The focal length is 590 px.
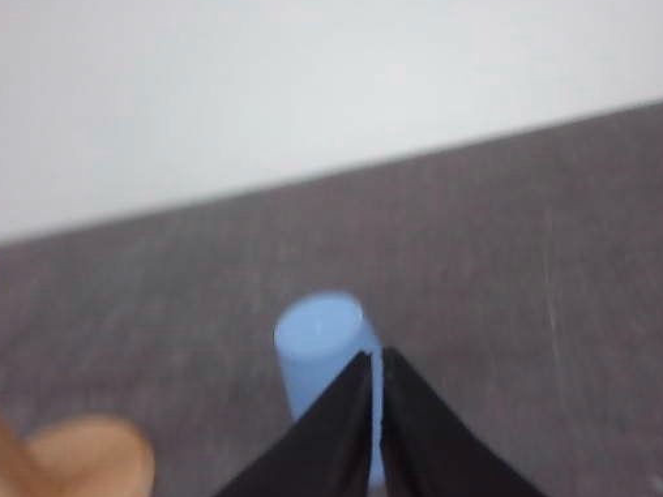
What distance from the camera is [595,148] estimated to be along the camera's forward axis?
2.219ft

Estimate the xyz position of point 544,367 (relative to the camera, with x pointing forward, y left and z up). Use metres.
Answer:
(0.429, -0.157, -0.088)

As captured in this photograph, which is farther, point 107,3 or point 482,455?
point 107,3

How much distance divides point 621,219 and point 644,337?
0.528 ft

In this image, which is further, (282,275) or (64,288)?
(64,288)

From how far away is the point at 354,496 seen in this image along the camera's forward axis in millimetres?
93

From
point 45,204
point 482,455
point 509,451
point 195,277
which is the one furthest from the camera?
point 45,204

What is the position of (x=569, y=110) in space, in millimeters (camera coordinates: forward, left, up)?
(741, -308, 179)

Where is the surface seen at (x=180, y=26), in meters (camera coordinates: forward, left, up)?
(0.718, 0.180, 0.266)

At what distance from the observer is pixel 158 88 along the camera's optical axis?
2.501 feet

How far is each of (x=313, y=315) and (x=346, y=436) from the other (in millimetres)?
289

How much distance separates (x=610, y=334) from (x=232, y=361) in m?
0.313

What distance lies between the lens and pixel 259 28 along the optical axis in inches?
28.06

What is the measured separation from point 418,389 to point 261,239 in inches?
23.69

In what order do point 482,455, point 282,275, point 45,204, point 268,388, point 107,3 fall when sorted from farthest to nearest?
point 45,204, point 107,3, point 282,275, point 268,388, point 482,455

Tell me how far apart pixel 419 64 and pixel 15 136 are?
0.540 m

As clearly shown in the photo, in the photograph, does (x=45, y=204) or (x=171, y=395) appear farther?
(x=45, y=204)

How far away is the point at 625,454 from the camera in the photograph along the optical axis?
1.173 feet

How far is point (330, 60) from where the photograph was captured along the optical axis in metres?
0.728

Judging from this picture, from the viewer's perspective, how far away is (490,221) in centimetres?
60.5

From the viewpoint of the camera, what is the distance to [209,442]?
0.460 metres

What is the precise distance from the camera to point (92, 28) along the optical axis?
2.383 ft

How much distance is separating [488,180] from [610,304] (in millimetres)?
249
